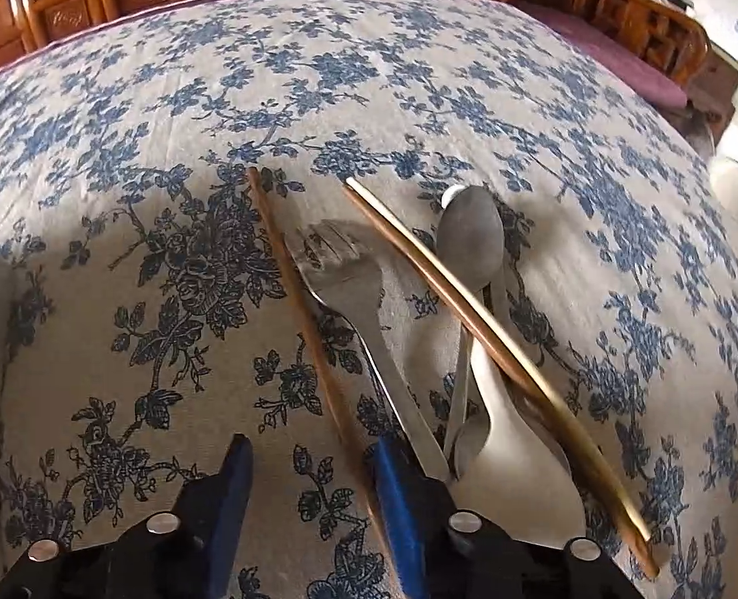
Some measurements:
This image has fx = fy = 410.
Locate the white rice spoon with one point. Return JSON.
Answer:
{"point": [516, 464]}
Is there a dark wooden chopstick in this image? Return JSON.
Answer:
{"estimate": true}
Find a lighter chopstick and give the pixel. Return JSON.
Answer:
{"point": [489, 344]}
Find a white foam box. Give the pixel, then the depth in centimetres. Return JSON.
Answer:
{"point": null, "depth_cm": null}
